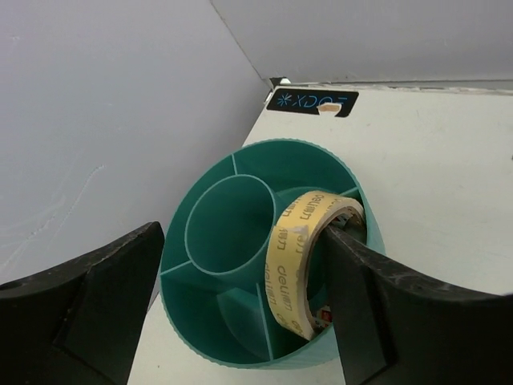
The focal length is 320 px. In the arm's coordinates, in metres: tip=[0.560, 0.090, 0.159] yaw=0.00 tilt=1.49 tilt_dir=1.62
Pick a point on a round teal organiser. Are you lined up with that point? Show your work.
Round teal organiser: pixel (212, 293)
Spot straight below the gripper: (258, 247)
Error right in the image ≈ -0.082 m
Error up in the image ≈ 0.009 m (measured parallel to the ground, though from here the point appears below the landing spot)
Image right, in the arm's axes = (cos(yaw), sin(yaw)) = (cos(0.00), sin(0.00)) = (1.000, 0.000)
Image up, in the arm's axes = (-sin(yaw), cos(yaw)) = (0.000, 1.000)
Move = error right × image right + error up × image up = -0.082 × (1.000, 0.000) + 0.009 × (0.000, 1.000) = (-0.082, 0.009) m
Goal = tip + move = (0.560, 0.090) + (-0.082, 0.009) = (0.478, 0.099) m
Distance to move = √((-0.082)² + 0.009²) = 0.082 m
Lined up (within 0.02 m)? 0.082 ≥ 0.02, so no
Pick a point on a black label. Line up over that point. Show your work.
Black label: pixel (303, 100)
Spot straight below the gripper: (258, 247)
Error right in the image ≈ 0.008 m
Error up in the image ≈ 0.228 m
Image right, in the arm's axes = (cos(yaw), sin(yaw)) = (cos(0.00), sin(0.00)) = (1.000, 0.000)
Image up, in the arm's axes = (-sin(yaw), cos(yaw)) = (0.000, 1.000)
Move = error right × image right + error up × image up = 0.008 × (1.000, 0.000) + 0.228 × (0.000, 1.000) = (0.008, 0.228) m
Goal = tip + move = (0.560, 0.090) + (0.008, 0.228) = (0.568, 0.318) m
Distance to move = √(0.008² + 0.228²) = 0.228 m
Lined up to begin with (within 0.02 m)? 0.228 ≥ 0.02, so no
